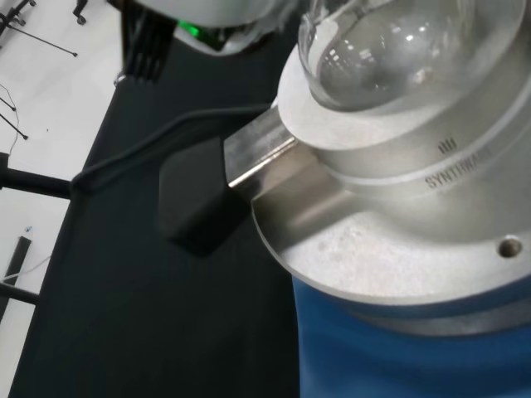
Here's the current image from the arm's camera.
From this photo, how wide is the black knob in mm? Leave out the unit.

29

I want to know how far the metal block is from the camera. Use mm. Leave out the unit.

155

